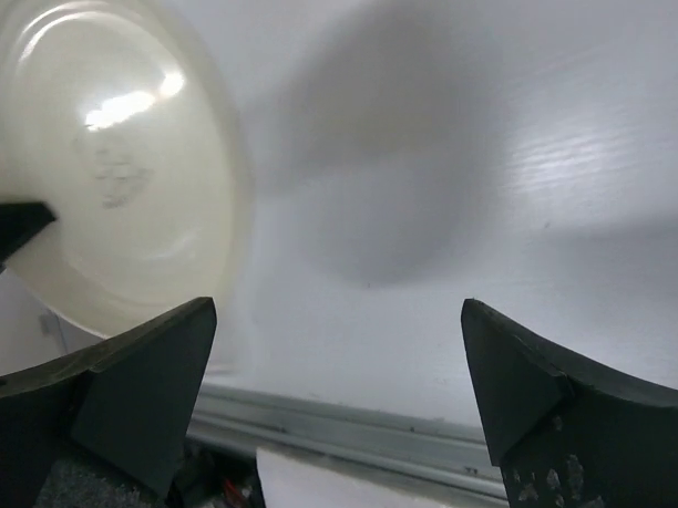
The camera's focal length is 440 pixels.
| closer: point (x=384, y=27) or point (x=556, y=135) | point (x=556, y=135) |
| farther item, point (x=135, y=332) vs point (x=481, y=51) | point (x=481, y=51) |
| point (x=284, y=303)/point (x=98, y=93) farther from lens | point (x=284, y=303) |
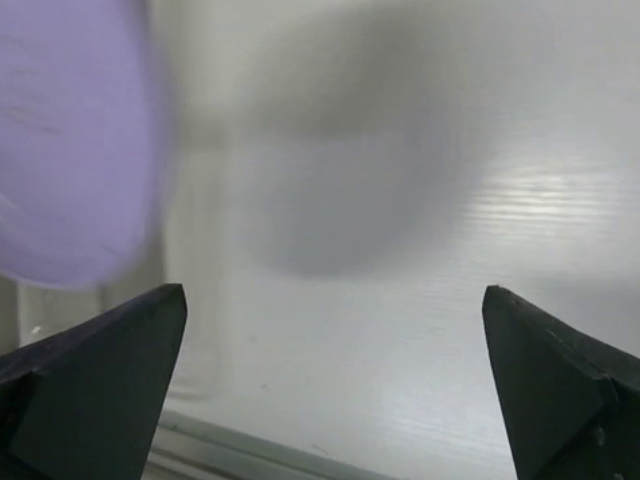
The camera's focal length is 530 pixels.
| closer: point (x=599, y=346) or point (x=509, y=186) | point (x=599, y=346) |
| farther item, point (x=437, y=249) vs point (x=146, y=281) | point (x=146, y=281) |
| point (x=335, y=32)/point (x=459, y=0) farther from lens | point (x=335, y=32) |
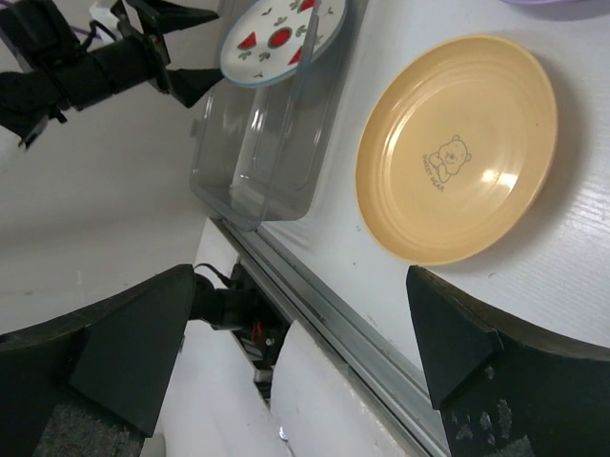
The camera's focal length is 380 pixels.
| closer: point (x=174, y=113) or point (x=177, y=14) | point (x=177, y=14) |
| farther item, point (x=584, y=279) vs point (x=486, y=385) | point (x=584, y=279) |
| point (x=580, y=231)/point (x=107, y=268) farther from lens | point (x=107, y=268) |
